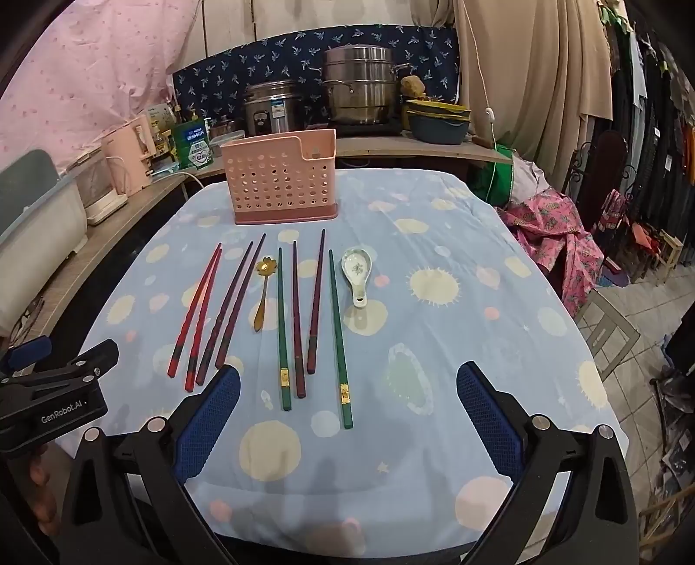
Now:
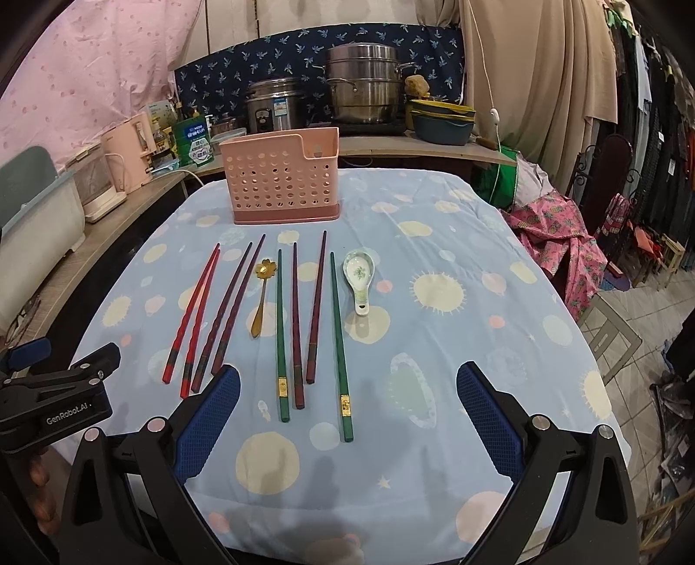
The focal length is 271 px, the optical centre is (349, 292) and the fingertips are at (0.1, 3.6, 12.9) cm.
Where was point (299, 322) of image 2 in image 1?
[300, 316]
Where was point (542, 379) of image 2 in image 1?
[538, 368]
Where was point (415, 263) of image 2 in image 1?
[411, 258]
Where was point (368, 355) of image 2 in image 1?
[366, 346]
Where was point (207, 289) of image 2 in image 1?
[210, 287]
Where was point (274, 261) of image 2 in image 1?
[274, 259]
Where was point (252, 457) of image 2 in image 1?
[255, 445]
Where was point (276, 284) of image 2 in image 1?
[276, 281]
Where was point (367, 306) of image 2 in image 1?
[364, 299]
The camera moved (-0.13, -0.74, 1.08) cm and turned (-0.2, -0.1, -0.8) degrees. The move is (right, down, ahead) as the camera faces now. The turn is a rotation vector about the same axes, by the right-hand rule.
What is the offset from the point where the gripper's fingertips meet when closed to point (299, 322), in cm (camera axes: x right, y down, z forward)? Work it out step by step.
Match in image 1: (300, 316)
Lens distortion: small
With the camera's turn undone = (300, 316) rotated by (0.2, 0.1, 0.8) degrees = (300, 314)
Disparity in y = 314 - 322 = -8 px, too small to triangulate
Depth ~ 27.5 cm
Right of the camera = (x - centre x) * depth / focal length = (299 - 349) * 27.5 / 271 = -5.1 cm
Down from the camera = (y - centre y) * depth / focal length = (322 - 292) * 27.5 / 271 = 3.0 cm
Offset = (right, down, depth) - fingertips = (-5.1, 3.0, 27.5) - (0.1, 3.6, 12.9) = (-5.2, -0.6, 14.6) cm
Would the fingertips close on that exact spot? no
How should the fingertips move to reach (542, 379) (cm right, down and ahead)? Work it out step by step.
Match in image 1: (538, 368)
Lens distortion: too large to triangulate
Depth ~ 20.8 cm
Right of the camera ~ 19.3 cm
Down from the camera ~ 8.7 cm
Offset = (right, down, depth) - fingertips = (19.3, 8.7, 20.8) - (0.1, 3.6, 12.9) = (19.2, 5.1, 7.9) cm
Would the fingertips close on that exact spot? no
